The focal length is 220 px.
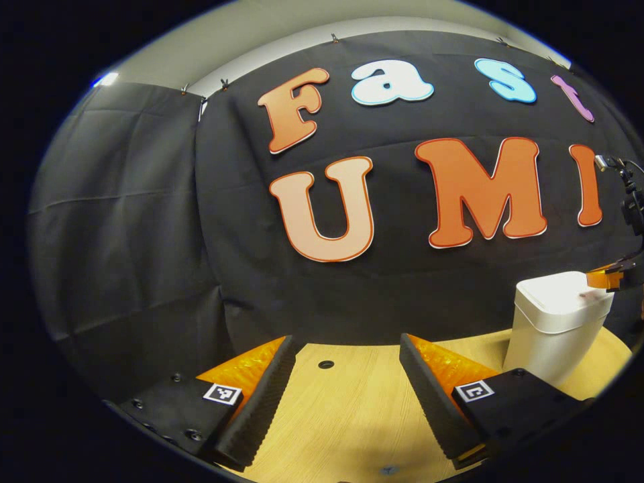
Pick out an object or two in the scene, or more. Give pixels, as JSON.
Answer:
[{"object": "wooden table", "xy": [346, 409]}, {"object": "white garbage bin", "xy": [554, 325]}]

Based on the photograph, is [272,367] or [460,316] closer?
[272,367]

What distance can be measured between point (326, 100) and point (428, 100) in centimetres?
28.6

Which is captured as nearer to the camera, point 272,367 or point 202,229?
point 272,367

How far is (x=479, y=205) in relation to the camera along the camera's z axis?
1.323ft

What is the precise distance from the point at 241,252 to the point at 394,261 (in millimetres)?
446

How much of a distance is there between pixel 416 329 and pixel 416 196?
427 millimetres

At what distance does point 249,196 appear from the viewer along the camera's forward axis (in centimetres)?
63.0

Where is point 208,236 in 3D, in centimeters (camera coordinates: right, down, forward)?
(-35.9, -1.9, 61.0)

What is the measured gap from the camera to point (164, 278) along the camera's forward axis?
18.71 inches

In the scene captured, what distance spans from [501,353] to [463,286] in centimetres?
27.1

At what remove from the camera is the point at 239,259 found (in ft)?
2.053

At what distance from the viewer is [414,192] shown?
469 millimetres

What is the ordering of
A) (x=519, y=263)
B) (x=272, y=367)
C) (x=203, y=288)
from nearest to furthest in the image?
(x=272, y=367)
(x=519, y=263)
(x=203, y=288)

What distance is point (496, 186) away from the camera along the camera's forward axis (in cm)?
37.3

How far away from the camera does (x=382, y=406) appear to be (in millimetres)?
330

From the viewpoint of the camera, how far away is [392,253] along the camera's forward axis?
0.522 m

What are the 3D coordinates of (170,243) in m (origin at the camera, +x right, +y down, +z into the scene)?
(-0.446, 0.002, 0.514)
